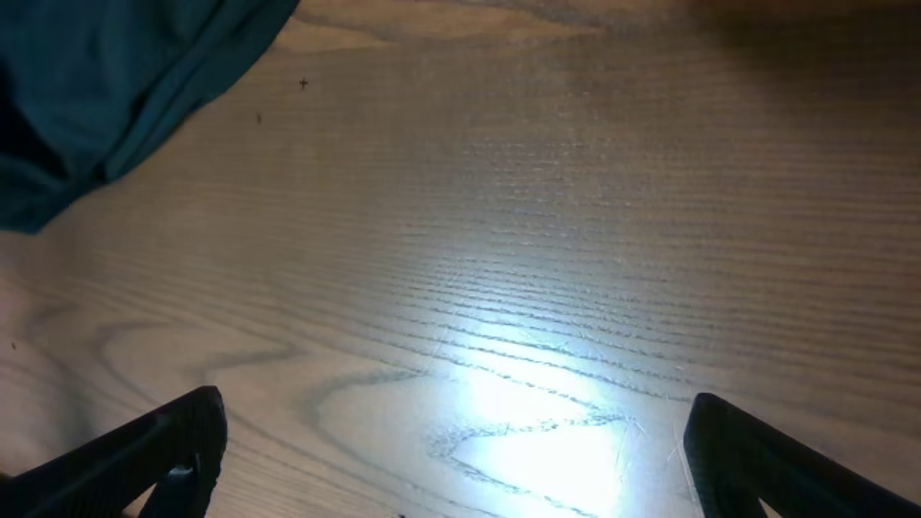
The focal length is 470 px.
Query: Ignoring left-right and up-down, how far ahead of the fingers along the gripper's axis is the black garment @ (x=112, y=64)?
Result: 24.9 centimeters.
Query: In the wrist camera, up or down from the end effector centerline, how far is the black garment @ (x=112, y=64)?
Result: Up 6.1 centimeters.
Query: How far do the fingertips need to slide left or right to match up with the black garment @ (x=112, y=64)?
Result: Left 22.3 centimeters.
